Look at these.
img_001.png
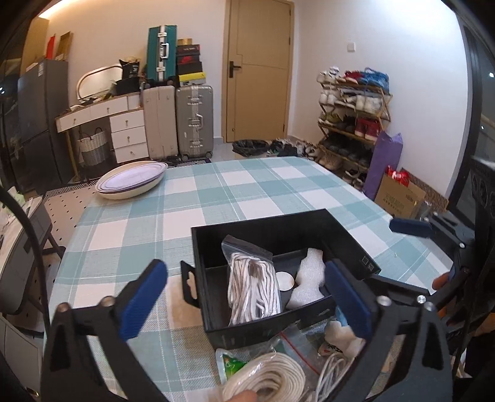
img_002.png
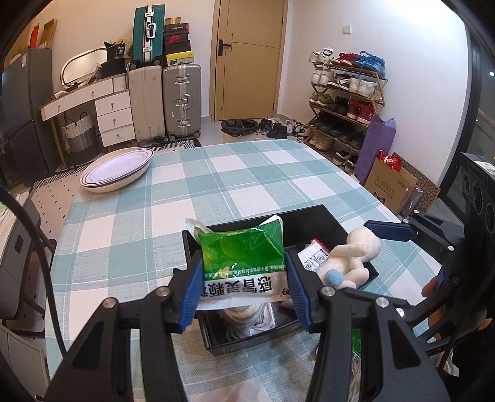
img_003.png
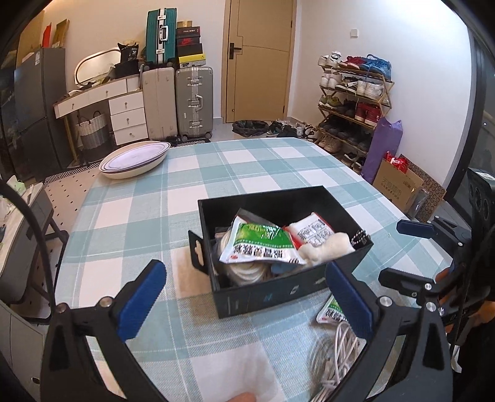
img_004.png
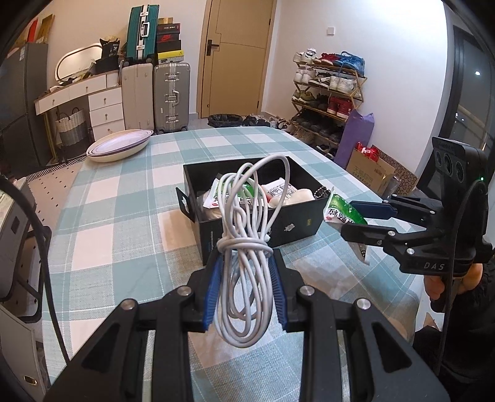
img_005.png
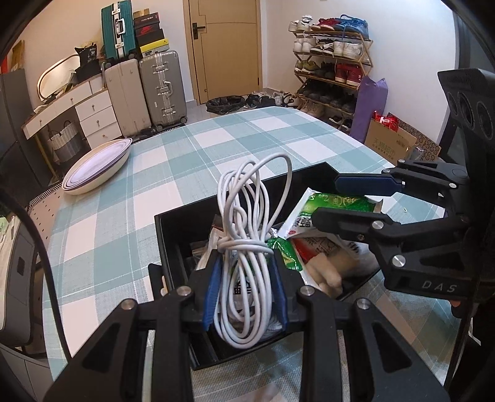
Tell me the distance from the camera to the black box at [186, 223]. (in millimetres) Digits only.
160
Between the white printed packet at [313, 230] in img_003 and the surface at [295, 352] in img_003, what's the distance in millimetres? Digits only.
147
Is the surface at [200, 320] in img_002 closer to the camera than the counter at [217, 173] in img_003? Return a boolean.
true
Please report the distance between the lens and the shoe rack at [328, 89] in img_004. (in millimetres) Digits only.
1245
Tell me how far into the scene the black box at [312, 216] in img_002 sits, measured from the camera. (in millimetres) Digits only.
239
